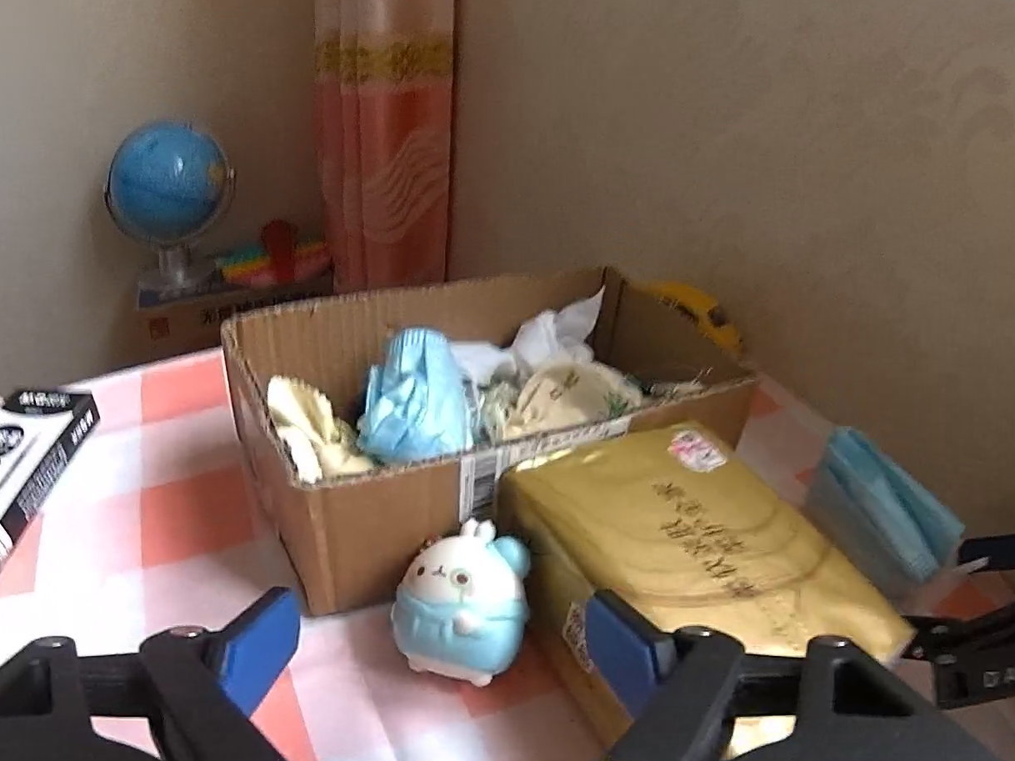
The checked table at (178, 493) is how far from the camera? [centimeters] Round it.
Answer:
29 cm
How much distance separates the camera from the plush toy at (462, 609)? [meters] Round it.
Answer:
0.19 m
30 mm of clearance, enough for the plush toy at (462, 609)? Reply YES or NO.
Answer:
NO
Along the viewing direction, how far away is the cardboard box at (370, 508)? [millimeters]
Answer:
206 mm
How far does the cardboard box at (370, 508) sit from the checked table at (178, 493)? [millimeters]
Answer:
138 mm
